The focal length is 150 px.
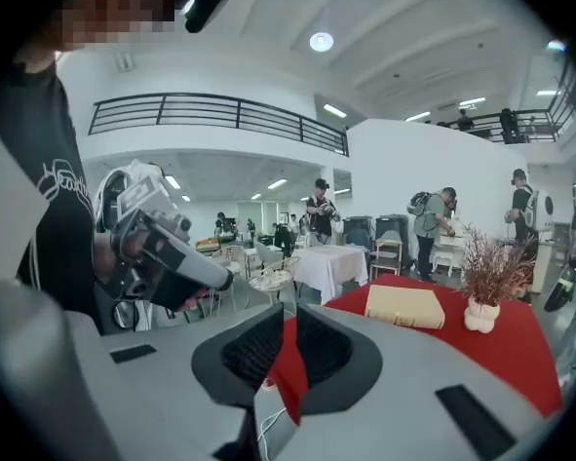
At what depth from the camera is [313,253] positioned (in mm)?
1625

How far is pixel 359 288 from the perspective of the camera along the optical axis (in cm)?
56.0

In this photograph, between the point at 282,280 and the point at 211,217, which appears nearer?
the point at 282,280

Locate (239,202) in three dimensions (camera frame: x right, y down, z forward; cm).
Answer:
(-192.7, -112.2, 563.4)

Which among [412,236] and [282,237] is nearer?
[412,236]

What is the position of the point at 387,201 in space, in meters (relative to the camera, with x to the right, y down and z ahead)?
(2.289, -0.687, 2.982)

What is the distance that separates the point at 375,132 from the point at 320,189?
9.076ft

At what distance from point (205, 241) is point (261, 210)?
2585 millimetres

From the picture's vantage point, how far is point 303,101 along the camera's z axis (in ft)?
10.866

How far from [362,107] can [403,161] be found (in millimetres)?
3235

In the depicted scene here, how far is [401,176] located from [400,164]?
0.300 metres

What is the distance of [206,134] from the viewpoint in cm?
219.1

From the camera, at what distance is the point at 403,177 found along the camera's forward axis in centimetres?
260.0

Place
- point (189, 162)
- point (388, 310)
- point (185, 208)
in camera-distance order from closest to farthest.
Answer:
1. point (388, 310)
2. point (189, 162)
3. point (185, 208)

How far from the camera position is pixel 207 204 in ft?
17.223

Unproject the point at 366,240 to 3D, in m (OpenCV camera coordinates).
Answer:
(1.465, 0.177, 2.529)

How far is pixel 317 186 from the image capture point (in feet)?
7.000

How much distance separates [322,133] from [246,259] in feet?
12.616

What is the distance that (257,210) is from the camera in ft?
19.496

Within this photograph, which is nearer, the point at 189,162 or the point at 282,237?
the point at 189,162

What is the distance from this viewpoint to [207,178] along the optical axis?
12.959 ft

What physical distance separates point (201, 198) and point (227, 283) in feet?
19.776

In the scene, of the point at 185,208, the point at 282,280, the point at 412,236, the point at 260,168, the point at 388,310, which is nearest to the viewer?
the point at 388,310
